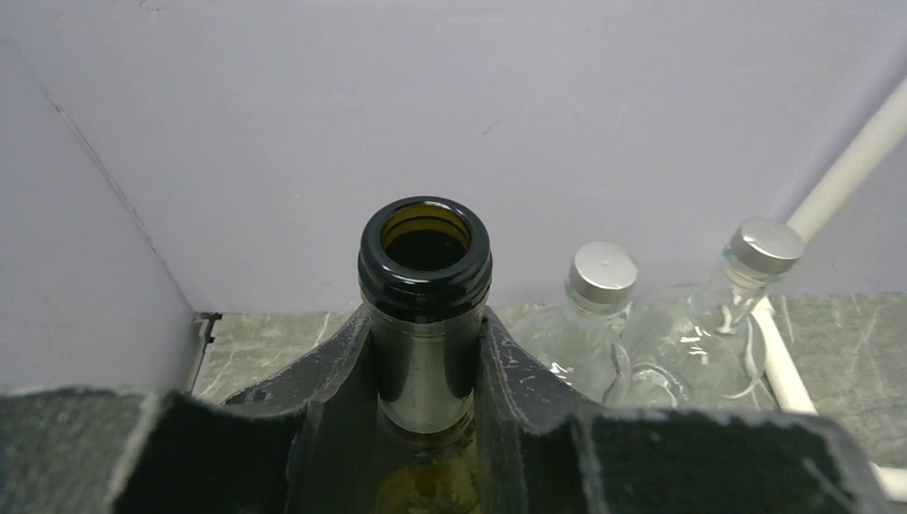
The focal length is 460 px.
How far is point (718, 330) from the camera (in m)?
0.30
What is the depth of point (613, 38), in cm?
31.3
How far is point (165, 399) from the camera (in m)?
0.03
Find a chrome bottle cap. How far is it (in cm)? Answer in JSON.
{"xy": [602, 268], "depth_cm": 23.2}
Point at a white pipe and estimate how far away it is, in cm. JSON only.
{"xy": [874, 144], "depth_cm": 34.6}
